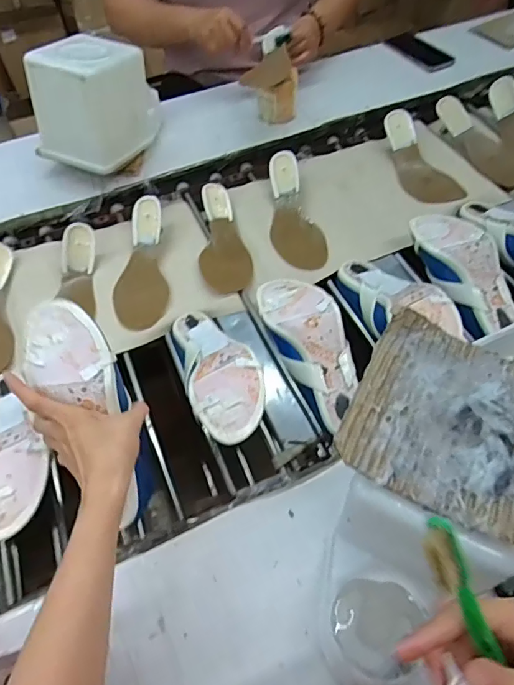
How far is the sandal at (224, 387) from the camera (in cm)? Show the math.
Edge pixels: (200, 312), (233, 446)
True size ≈ 17.8 cm
Size in the image = √((233 − 200)² + (446 − 312)²) = 138 px
Focal length ≈ 490 px
Distance = focal length × true size ÷ size in the image = 490 × 17.8 ÷ 138 = 63.2 cm
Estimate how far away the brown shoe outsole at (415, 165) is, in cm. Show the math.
Edge pixels: (387, 114), (450, 202)
True size ≈ 21.1 cm
Size in the image = √((450 − 387)² + (202 − 114)²) = 108 px
Distance = focal length × true size ÷ size in the image = 490 × 21.1 ÷ 108 = 95.7 cm
